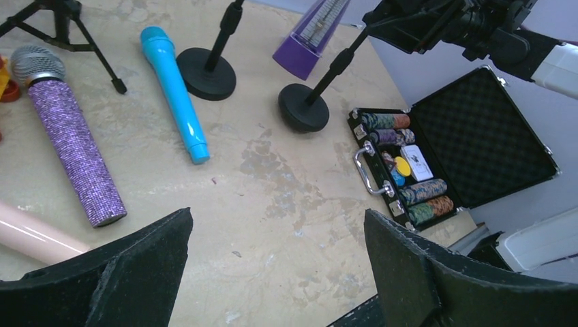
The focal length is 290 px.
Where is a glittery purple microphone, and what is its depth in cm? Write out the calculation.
Pixel: (37, 65)
Opposite edges: (25, 46), (116, 220)
Size in pixels = sqrt((116 - 25)^2 + (220 - 46)^2) = 196 px
Real size: about 23.2 cm
Distance = focal length * real size / size in pixels = 290 * 23.2 / 196 = 34.3 cm
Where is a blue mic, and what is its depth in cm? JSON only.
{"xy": [155, 41], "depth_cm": 44.7}
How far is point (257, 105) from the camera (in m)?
0.559
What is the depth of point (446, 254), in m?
0.087
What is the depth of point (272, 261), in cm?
43.0
